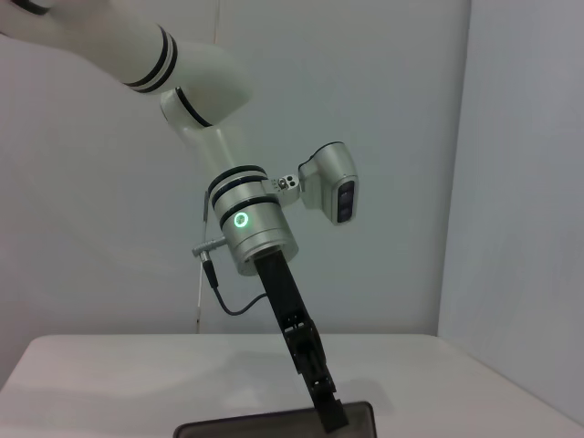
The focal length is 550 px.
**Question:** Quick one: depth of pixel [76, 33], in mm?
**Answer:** It's 387 millimetres away.

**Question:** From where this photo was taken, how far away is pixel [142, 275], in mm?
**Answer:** Pixel [142, 275] sits about 784 millimetres away.

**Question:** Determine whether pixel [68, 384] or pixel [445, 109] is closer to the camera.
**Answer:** Pixel [68, 384] is closest.

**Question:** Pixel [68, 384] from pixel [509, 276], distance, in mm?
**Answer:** They're about 571 millimetres apart.

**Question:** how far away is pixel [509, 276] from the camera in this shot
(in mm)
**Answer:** The camera is 763 millimetres from pixel [509, 276].

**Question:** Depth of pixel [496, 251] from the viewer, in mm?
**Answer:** Approximately 793 millimetres.

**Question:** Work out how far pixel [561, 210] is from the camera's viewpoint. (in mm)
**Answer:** 675 millimetres from the camera.

